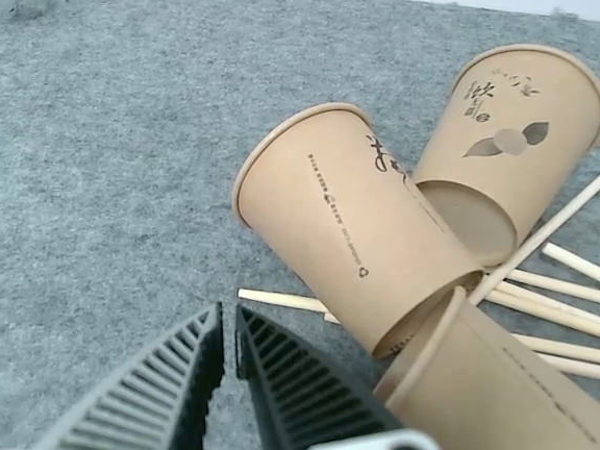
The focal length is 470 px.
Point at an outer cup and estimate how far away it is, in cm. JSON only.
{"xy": [323, 192], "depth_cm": 17.4}
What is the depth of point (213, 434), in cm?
18.2
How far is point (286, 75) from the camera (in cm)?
32.5
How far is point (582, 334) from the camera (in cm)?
20.8
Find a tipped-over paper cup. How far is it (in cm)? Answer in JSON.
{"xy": [515, 423], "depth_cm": 11.7}
